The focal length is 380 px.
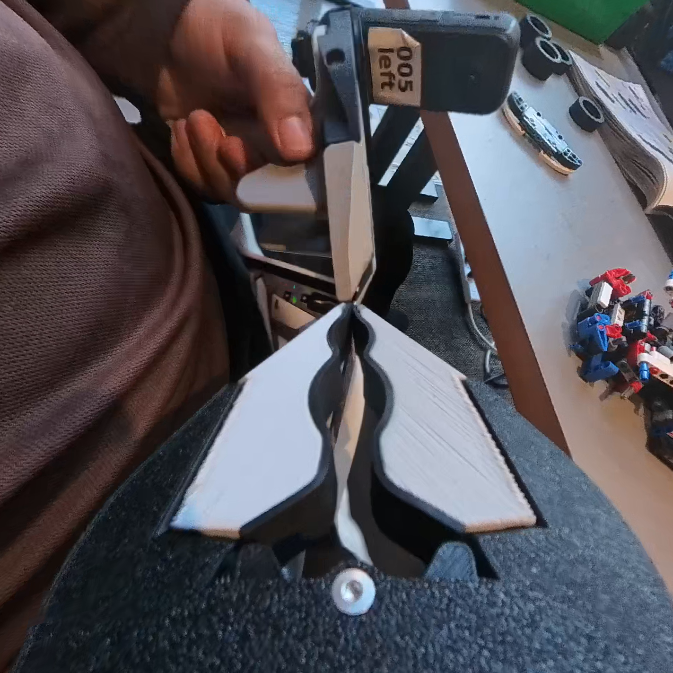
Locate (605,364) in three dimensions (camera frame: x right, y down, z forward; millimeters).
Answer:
(191, 21, 260)

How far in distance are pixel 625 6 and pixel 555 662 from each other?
829mm

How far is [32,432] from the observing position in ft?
0.356

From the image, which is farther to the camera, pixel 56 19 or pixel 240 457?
pixel 56 19

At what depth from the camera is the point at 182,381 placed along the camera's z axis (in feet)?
0.526

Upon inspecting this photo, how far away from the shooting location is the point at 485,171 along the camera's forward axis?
1.102 ft

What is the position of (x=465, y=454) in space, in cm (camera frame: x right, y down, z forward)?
(2.6, 2.4, 7.5)

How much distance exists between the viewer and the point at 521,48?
47.7 cm

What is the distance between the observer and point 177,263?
0.177 meters

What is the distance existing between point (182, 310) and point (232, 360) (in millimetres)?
70

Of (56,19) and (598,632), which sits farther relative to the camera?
(56,19)

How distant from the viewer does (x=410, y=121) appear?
2.395 ft

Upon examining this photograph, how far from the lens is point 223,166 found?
20.1cm

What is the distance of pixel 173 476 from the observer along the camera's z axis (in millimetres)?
73

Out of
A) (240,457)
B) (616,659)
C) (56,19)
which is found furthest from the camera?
(56,19)

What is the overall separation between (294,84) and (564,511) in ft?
0.614

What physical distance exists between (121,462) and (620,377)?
33.2 cm

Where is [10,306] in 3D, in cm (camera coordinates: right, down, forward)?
(-8.9, -0.8, 10.9)

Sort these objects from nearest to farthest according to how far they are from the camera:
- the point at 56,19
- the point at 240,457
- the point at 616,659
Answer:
1. the point at 616,659
2. the point at 240,457
3. the point at 56,19

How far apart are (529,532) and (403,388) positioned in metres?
0.041

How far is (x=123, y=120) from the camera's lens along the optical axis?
0.190 m

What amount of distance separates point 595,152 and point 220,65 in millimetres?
451
